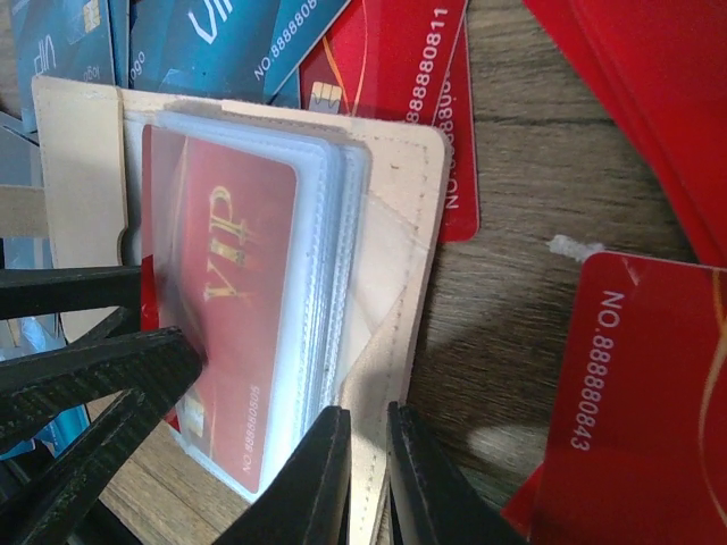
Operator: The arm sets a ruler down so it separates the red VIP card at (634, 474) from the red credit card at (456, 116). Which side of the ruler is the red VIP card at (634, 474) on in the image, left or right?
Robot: right
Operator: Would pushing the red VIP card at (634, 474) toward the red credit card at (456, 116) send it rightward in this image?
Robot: no
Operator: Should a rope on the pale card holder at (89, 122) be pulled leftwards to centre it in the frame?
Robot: no
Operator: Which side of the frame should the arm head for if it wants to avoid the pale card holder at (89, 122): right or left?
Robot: right
